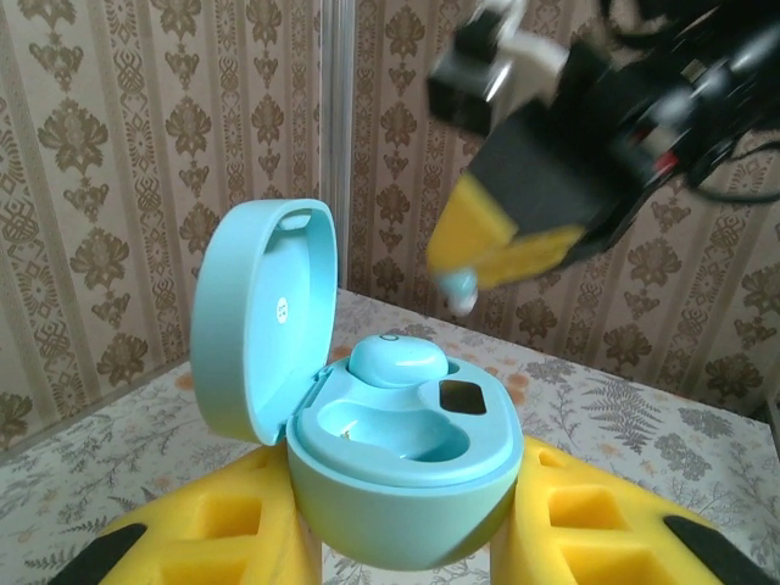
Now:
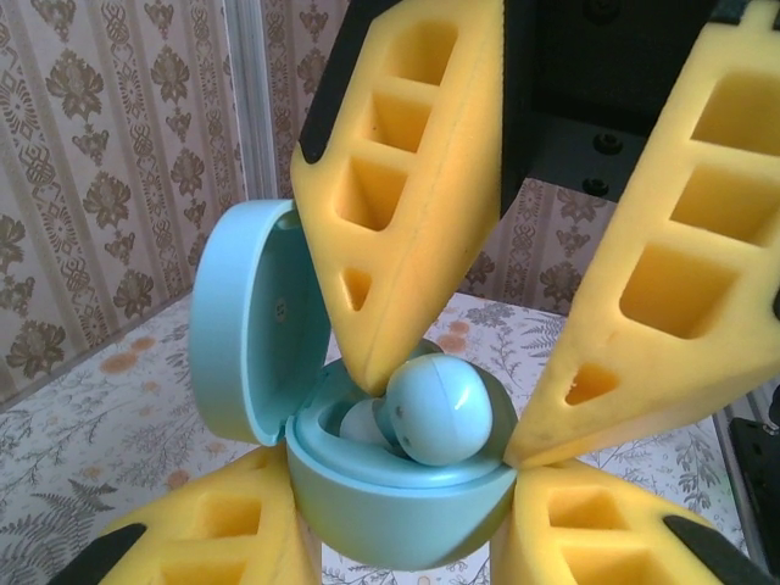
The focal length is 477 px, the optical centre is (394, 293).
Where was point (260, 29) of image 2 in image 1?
[350, 82]
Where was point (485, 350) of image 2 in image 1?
[544, 406]
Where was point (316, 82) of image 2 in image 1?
[397, 131]
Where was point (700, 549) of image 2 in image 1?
on the gripper
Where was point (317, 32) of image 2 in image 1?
[403, 87]
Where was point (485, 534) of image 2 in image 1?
on the gripper
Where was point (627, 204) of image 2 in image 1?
moved
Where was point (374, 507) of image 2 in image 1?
moved
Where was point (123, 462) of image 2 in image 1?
[190, 477]
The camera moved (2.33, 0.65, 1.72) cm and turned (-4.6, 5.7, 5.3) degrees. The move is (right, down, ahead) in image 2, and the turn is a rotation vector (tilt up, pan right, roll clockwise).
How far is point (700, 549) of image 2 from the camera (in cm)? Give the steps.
Match in image 1: it moves with the camera, so can't triangulate
Depth by eye ≈ 5.7 cm
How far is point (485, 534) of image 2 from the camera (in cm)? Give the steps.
Match in image 1: it moves with the camera, so can't triangulate
Depth by eye ≈ 6.8 cm
